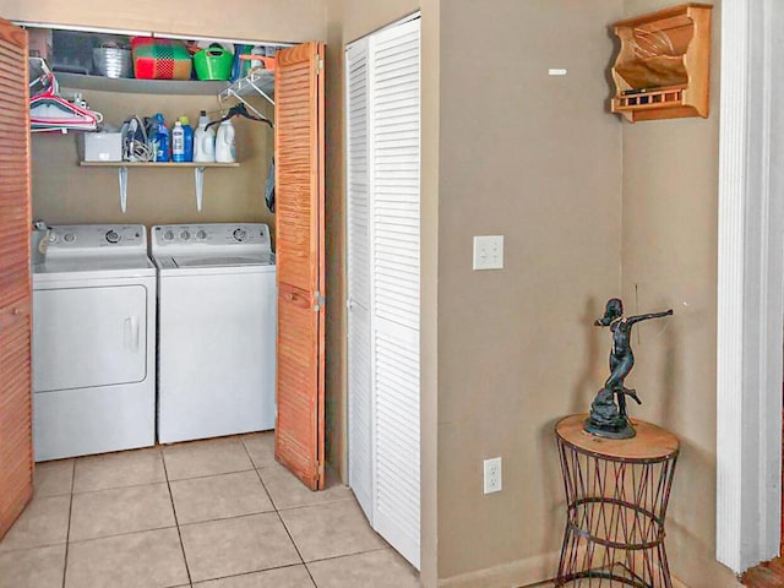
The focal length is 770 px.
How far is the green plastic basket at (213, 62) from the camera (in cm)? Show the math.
Edge pixels: (192, 62), (232, 62)
Actual span ≈ 22.1 cm
Apparent span = 232 - 192 = 40 px
Depth = focal length × actual span / apparent span = 770 × 22.1 / 40 = 425.4 cm
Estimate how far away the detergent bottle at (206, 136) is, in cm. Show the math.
Edge pixels: (205, 111), (203, 163)
Actual span ≈ 29.7 cm
Apparent span = √((205 - 203)² + (163 - 111)²) = 52 px
Depth = focal length × actual span / apparent span = 770 × 29.7 / 52 = 439.8 cm
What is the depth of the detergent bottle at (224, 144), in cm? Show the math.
Edge pixels: (224, 121), (226, 163)
Actual span ≈ 24.0 cm
Apparent span = √((226 - 224)² + (163 - 121)²) = 42 px
Depth = focal length × actual span / apparent span = 770 × 24.0 / 42 = 440.0 cm
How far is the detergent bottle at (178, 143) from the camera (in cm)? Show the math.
Edge pixels: (177, 120), (178, 162)
Actual span ≈ 23.7 cm
Apparent span = √((178 - 177)² + (162 - 120)²) = 42 px
Depth = focal length × actual span / apparent span = 770 × 23.7 / 42 = 434.5 cm
